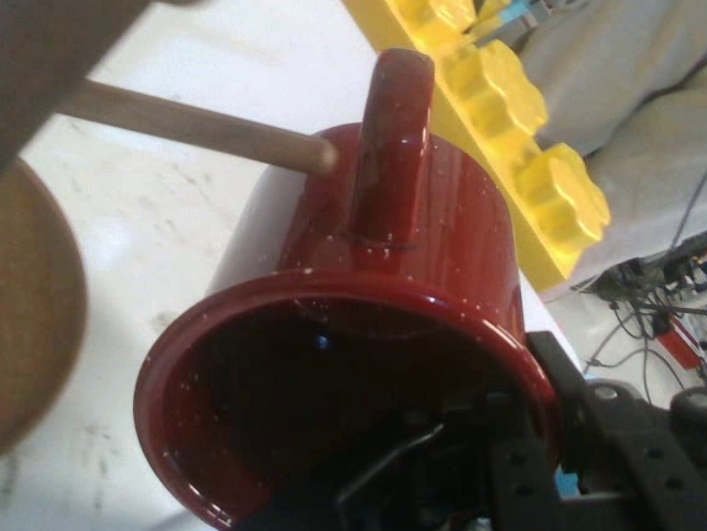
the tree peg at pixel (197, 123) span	60 mm
